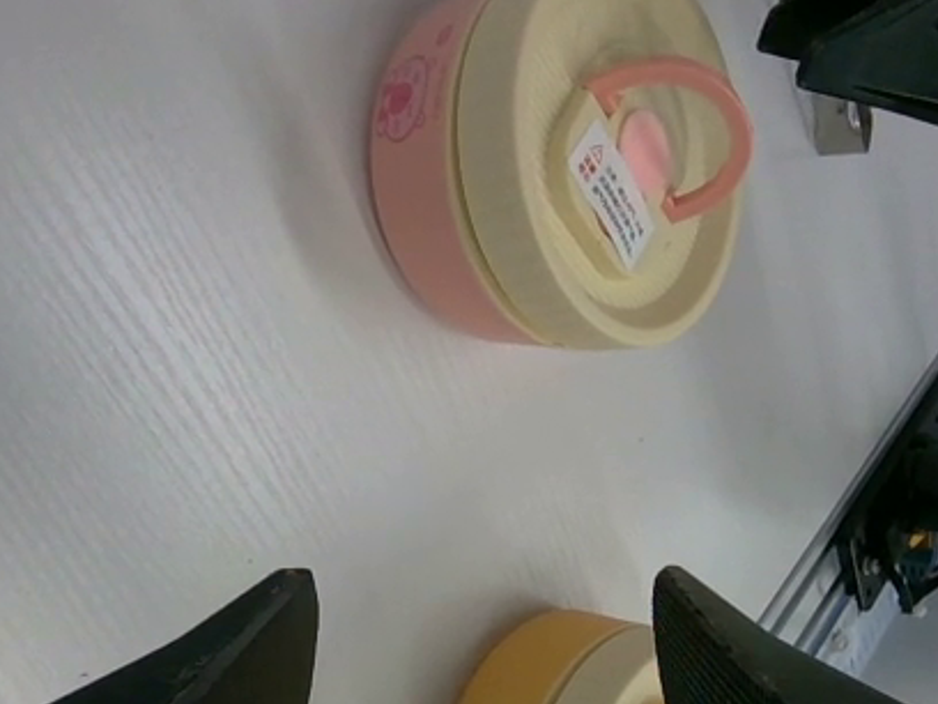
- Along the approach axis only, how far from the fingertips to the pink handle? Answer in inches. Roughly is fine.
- 7 inches.
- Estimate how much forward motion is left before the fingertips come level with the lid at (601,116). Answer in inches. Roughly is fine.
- 6 inches.
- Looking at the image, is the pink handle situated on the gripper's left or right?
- Right.
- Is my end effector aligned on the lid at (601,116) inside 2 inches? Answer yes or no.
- Yes.
